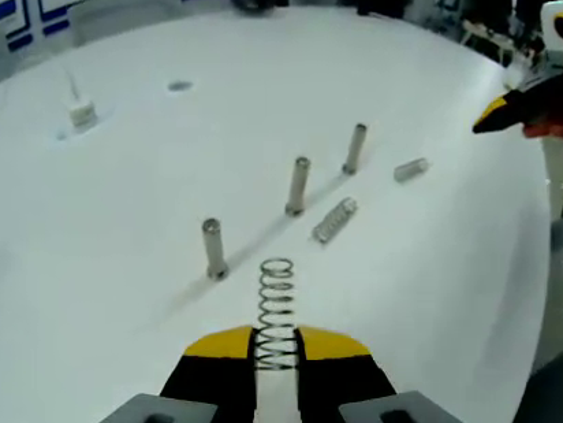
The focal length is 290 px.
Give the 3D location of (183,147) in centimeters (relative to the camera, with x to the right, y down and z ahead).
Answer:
(-11.4, -7.4, 31.9)

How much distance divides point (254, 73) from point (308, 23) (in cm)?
57.7

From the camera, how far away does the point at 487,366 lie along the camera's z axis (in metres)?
0.17

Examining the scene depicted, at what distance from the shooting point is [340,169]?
31.8 centimetres

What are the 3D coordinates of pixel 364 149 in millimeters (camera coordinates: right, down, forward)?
(104, -76, 349)

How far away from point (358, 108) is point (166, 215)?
1.087 ft

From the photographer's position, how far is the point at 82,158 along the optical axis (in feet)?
0.95

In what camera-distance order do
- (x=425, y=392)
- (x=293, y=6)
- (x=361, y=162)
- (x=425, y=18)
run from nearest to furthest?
(x=425, y=392), (x=361, y=162), (x=293, y=6), (x=425, y=18)

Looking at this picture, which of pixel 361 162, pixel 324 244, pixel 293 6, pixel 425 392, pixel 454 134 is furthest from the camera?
pixel 293 6

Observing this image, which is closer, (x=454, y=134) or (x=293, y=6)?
(x=454, y=134)

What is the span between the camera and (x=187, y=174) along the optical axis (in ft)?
0.95

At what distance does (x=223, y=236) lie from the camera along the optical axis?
0.24 meters

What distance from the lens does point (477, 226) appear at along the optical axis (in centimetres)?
27.6

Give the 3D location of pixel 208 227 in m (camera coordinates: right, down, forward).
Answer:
(-0.045, 0.010, 0.174)

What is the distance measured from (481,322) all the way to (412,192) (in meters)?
0.16

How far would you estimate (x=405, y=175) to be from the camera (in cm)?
31.1

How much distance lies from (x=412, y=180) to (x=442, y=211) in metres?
0.05

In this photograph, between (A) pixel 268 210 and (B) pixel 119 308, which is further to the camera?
(A) pixel 268 210

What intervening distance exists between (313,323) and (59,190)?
29.1cm

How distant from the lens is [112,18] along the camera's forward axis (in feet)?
2.24

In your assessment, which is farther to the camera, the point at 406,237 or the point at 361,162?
the point at 361,162

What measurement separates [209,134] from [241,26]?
2.072 feet

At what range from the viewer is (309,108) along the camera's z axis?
40.7 centimetres
